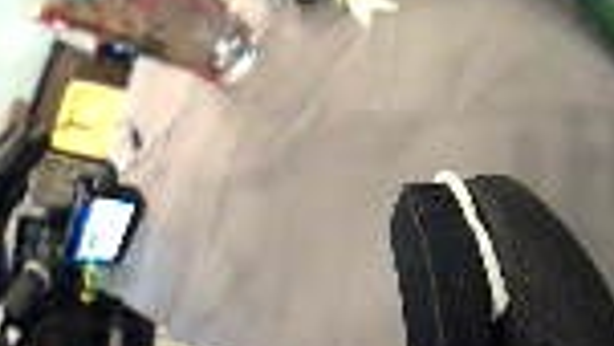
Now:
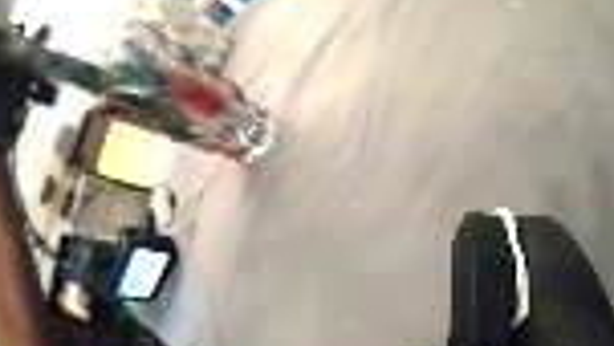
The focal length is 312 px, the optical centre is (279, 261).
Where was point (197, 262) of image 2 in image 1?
[165, 213]
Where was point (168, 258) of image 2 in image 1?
[133, 210]
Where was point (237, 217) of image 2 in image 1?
[211, 157]
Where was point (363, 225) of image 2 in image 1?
[391, 128]
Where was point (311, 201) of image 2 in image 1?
[314, 111]
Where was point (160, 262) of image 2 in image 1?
[124, 215]
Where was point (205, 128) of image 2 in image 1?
[176, 36]
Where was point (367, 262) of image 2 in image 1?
[403, 171]
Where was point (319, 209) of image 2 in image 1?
[326, 119]
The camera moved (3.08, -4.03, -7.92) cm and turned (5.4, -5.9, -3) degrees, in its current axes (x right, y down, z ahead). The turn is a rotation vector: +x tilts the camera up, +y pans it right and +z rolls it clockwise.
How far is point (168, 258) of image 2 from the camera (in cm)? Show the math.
Same point in image 1: (133, 210)
Lens distortion: too large to triangulate
Estimated depth ≈ 59.7 cm
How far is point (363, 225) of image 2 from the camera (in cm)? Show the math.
Same point in image 1: (391, 128)
Lens distortion: too large to triangulate
Estimated depth ≈ 29.8 cm
